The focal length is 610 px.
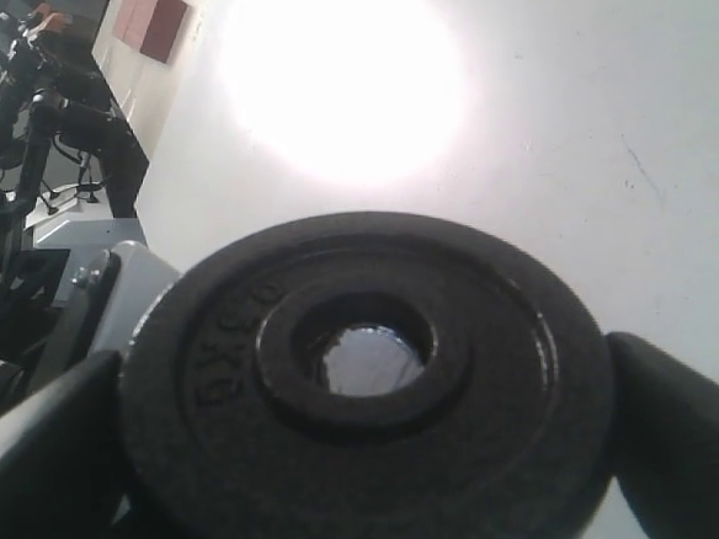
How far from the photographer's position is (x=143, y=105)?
1.25 metres

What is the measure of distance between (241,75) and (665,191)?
577mm

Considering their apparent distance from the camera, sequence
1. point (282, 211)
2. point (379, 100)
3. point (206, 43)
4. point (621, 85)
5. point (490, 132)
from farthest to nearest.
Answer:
point (206, 43), point (282, 211), point (379, 100), point (490, 132), point (621, 85)

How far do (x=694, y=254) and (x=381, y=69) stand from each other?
0.939 ft

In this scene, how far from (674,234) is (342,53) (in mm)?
347

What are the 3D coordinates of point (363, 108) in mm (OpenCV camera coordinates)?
(3, -124, 465)

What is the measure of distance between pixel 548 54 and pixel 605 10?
33mm

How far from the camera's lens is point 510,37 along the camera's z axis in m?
0.35

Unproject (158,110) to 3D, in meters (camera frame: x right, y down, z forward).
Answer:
(-0.376, -0.298, 1.124)

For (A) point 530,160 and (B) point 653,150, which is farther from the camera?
(A) point 530,160

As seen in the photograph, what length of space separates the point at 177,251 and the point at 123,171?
74.7 cm

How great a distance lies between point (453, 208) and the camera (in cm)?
35.6

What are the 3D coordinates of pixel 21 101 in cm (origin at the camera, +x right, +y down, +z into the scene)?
(-71.5, -35.6, 127.2)

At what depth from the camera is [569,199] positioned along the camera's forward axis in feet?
0.96

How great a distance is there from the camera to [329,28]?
21.68 inches

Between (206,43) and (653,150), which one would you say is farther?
(206,43)

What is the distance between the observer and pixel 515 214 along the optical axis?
12.48 inches

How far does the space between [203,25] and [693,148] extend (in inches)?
34.11

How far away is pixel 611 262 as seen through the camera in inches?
10.54

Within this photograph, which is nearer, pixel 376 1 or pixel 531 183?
pixel 531 183

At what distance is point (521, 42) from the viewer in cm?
34.3

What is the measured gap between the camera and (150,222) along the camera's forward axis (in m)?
0.93

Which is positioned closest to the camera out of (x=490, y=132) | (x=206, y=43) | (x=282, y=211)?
(x=490, y=132)
